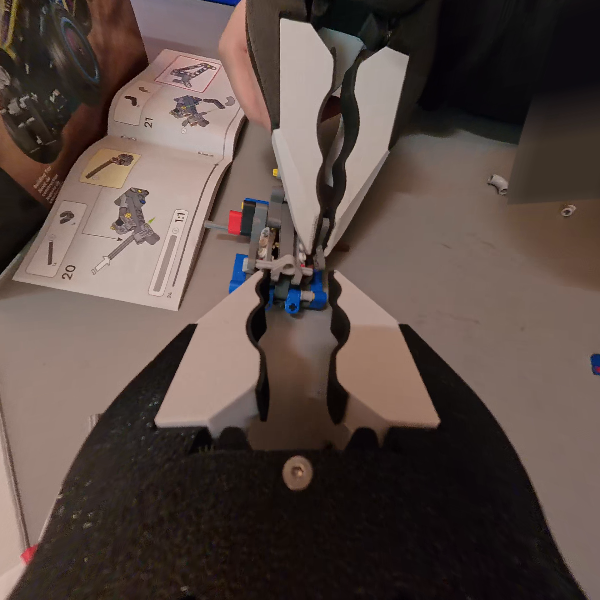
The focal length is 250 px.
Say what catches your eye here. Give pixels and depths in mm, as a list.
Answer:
- open instruction booklet (136, 182): 184 mm
- toy box (48, 81): 154 mm
- grey counter (454, 292): 188 mm

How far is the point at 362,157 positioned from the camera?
0.131 m

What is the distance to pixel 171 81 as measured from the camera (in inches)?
9.05

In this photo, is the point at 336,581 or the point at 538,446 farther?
the point at 538,446

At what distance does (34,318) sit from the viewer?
0.494ft

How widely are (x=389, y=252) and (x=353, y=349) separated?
0.436 feet

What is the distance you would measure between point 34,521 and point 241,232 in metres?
0.180

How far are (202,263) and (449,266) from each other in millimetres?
186

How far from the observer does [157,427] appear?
6.2 cm

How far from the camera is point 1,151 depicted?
13.7 centimetres

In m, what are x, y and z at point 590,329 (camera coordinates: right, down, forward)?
(0.216, 0.022, 0.187)

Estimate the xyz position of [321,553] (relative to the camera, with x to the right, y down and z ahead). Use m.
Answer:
(0.003, 0.041, 0.040)

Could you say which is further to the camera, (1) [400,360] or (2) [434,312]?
(2) [434,312]

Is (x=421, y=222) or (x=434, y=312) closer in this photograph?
(x=434, y=312)

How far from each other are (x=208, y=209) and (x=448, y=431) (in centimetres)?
18.6

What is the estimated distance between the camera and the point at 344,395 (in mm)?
70

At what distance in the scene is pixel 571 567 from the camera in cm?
13.2

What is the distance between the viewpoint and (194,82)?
236mm
